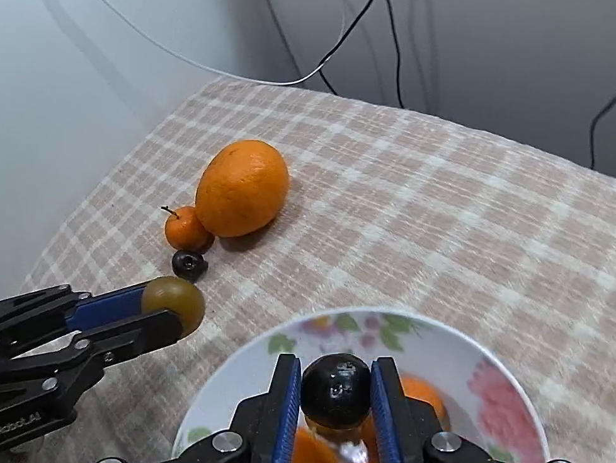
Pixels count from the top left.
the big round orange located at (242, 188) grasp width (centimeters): 7.3
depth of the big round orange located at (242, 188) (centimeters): 24.5
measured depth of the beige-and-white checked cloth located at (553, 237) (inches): 8.4
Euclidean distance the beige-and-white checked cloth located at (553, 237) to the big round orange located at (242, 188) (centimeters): 20.2
